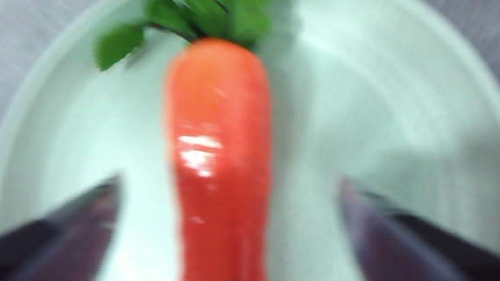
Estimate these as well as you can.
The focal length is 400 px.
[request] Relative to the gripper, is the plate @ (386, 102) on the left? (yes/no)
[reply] no
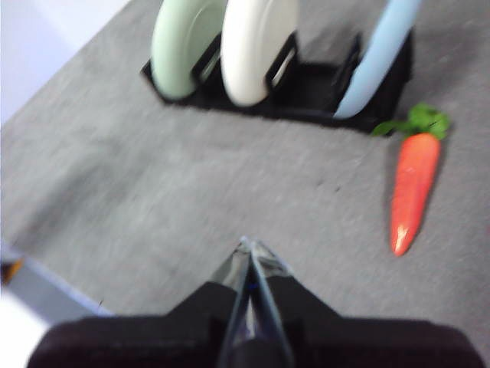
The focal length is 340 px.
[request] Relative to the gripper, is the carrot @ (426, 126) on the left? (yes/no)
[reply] no
